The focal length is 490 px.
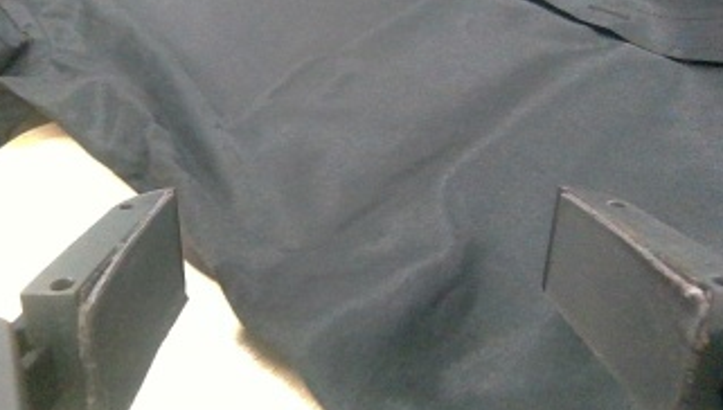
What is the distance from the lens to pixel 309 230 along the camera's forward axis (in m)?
0.137

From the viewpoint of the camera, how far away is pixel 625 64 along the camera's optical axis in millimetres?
202

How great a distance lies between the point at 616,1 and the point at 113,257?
0.249 meters

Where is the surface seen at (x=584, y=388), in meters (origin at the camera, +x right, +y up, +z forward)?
(0.050, -0.042, 0.117)

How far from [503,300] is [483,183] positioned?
0.040 meters

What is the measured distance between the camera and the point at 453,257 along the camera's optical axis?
5.21 inches

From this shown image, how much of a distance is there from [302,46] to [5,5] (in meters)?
0.121

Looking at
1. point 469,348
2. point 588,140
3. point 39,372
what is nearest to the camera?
point 39,372

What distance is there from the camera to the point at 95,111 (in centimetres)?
13.8

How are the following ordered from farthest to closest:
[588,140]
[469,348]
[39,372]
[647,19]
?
1. [647,19]
2. [588,140]
3. [469,348]
4. [39,372]

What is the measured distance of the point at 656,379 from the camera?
0.240 ft

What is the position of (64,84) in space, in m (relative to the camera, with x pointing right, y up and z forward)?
(-0.094, 0.038, 0.143)

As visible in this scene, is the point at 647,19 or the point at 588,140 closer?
the point at 588,140

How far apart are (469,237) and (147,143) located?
0.095 metres

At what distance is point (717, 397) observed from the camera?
0.070 metres

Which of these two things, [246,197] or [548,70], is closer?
[246,197]

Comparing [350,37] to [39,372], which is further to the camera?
[350,37]

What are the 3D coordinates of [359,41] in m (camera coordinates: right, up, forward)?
(-0.001, 0.068, 0.200)

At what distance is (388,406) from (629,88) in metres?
0.154

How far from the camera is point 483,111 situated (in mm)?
177

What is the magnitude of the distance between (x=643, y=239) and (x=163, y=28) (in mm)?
189

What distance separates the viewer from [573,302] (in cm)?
9.1

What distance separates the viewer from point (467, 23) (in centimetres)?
21.5
